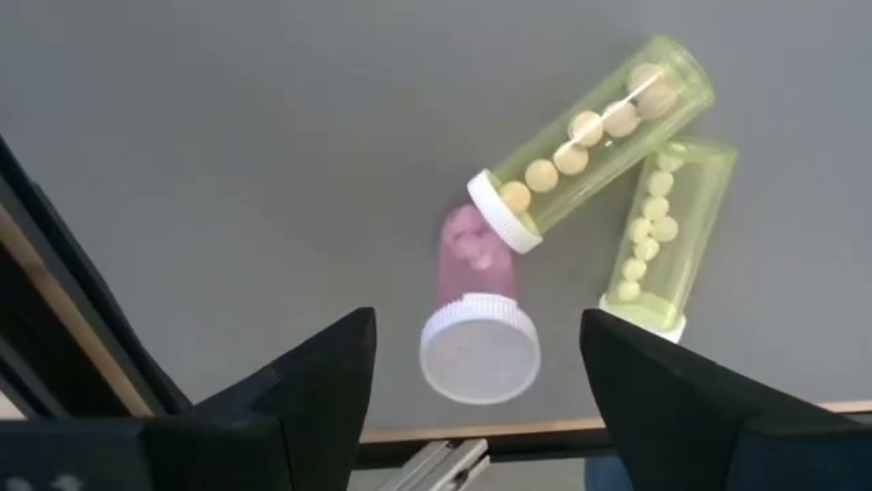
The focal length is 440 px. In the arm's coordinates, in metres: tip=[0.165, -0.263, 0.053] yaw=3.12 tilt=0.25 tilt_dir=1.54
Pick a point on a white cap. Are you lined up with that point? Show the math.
White cap: pixel (504, 222)
Spot straight below the gripper: (473, 259)
Offset right in the picture ≈ 0.008 m
Offset up in the picture ≈ 0.016 m
Picture right, in the arm's axes = (cos(yaw), sin(yaw)) = (cos(3.12), sin(3.12)) = (-1.000, 0.022)
Picture up, in the arm's axes = (-sin(yaw), cos(yaw)) = (-0.022, -1.000)
Move = offset right × picture right + offset up × picture up = 0.008 × (-1.000, 0.022) + 0.016 × (-0.022, -1.000) = (-0.008, -0.016) m
Target = tip + move = (0.165, -0.263) + (-0.008, -0.016) = (0.157, -0.279) m
Length of the move = √((-0.008)² + (-0.016)²) = 0.018 m
Lined up (within 0.02 m)? 0.018 < 0.02, so yes
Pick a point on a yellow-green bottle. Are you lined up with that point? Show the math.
Yellow-green bottle: pixel (651, 96)
Spot straight below the gripper: (473, 259)
Offset right in the picture ≈ 0.046 m
Offset up in the picture ≈ 0.046 m
Picture right, in the arm's axes = (cos(yaw), sin(yaw)) = (cos(3.12), sin(3.12)) = (-1.000, 0.022)
Picture up, in the arm's axes = (-sin(yaw), cos(yaw)) = (-0.022, -1.000)
Move = offset right × picture right + offset up × picture up = 0.046 × (-1.000, 0.022) + 0.046 × (-0.022, -1.000) = (-0.047, -0.045) m
Target = tip + move = (0.165, -0.263) + (-0.047, -0.045) = (0.118, -0.308) m
Length of the move = √((-0.047)² + (-0.045)²) = 0.065 m
Lined up (within 0.02 m)? 0.065 ≥ 0.02, so no
